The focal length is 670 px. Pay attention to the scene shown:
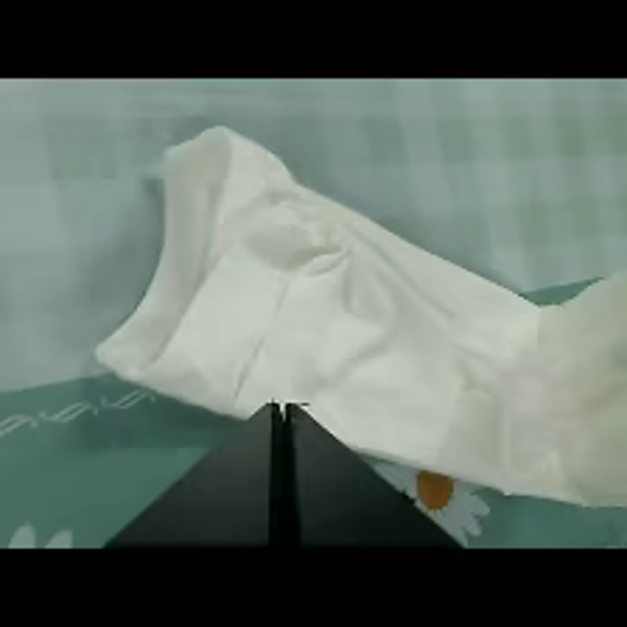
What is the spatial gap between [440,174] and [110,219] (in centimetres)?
27.6

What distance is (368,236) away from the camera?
0.486m

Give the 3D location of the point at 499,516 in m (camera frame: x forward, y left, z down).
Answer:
(0.541, -0.167, 0.155)

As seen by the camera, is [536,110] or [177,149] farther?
[536,110]

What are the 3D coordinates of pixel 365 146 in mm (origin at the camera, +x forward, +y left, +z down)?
(507, -55, -134)

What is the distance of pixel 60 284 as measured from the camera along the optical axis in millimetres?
383

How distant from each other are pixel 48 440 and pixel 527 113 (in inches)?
19.26

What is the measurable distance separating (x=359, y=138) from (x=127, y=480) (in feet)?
0.969

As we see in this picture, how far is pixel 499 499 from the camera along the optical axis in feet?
1.782

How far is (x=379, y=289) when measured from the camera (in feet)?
1.564

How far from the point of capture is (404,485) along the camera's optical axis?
0.496 meters

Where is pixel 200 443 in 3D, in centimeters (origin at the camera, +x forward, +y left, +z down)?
(41.8, 5.7, 7.4)

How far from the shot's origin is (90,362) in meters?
0.389

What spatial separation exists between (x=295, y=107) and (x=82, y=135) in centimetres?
15.5

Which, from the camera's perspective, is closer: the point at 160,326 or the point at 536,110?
the point at 160,326

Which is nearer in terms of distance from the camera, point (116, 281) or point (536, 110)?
point (116, 281)

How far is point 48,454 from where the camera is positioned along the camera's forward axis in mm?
372

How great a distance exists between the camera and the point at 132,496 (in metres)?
0.393

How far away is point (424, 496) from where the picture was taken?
0.504 meters

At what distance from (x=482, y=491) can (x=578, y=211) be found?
0.284 m

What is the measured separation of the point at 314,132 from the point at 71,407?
25.4 centimetres
